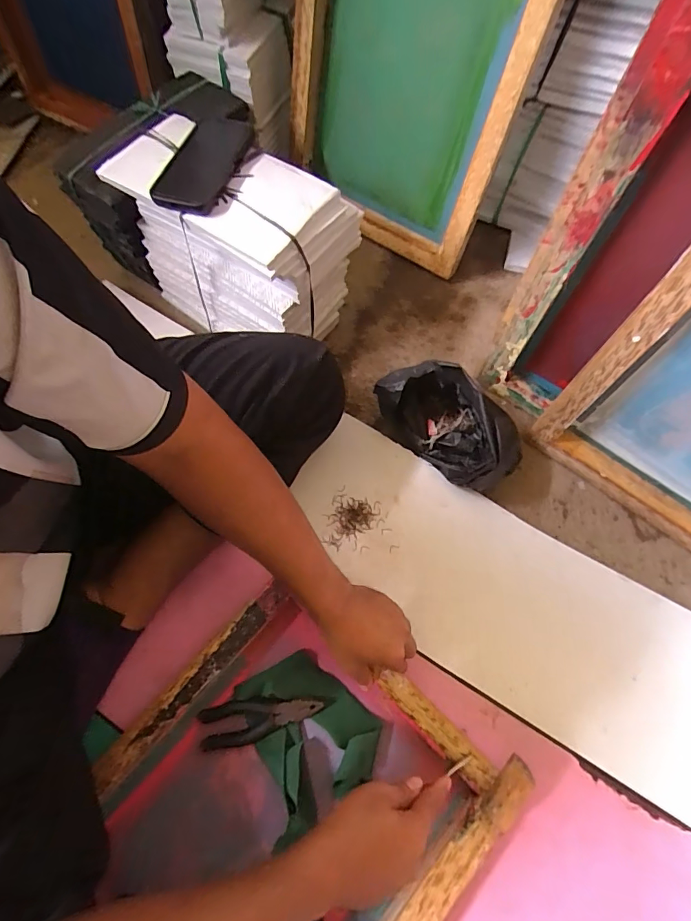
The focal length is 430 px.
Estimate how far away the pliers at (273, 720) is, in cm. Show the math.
Edges: (199, 721), (332, 702)
True size across the view ≈ 16.5 cm
Size in the image = √((332 − 199)² + (721 − 702)²) = 134 px
Depth = focal length × true size ÷ size in the image = 430 × 16.5 ÷ 134 = 52.9 cm
